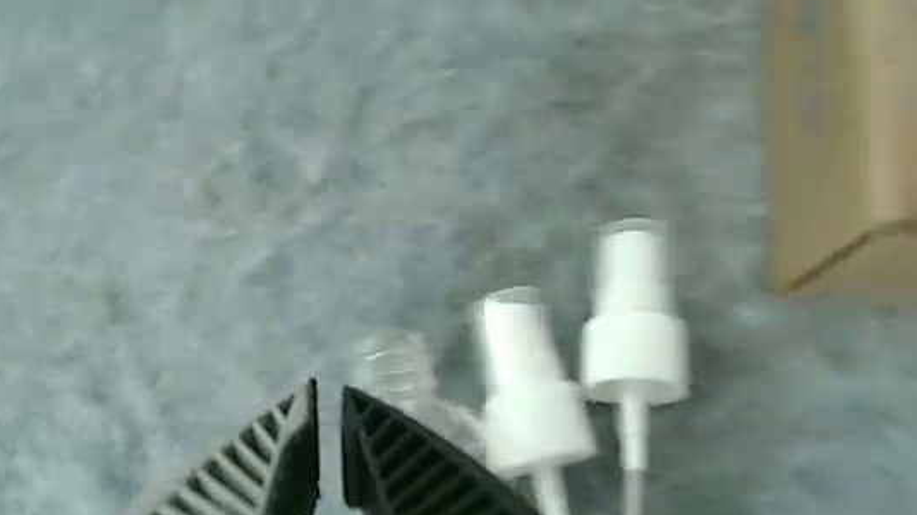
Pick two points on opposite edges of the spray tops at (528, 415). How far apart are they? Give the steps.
True size ≈ 2.2 cm
Opposite edges: (483, 429), (582, 399)
Size in pixels = √((582 − 483)² + (429 − 399)²) = 103 px
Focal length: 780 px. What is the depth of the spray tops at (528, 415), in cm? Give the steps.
Distance = focal length × true size ÷ size in pixels = 780 × 2.2 ÷ 103 = 16.7 cm
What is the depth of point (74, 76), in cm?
19.5
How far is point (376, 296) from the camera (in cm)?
18.6
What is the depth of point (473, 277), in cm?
18.4
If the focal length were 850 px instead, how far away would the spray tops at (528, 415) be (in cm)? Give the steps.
Distance = focal length × true size ÷ size in pixels = 850 × 2.2 ÷ 103 = 18.2 cm
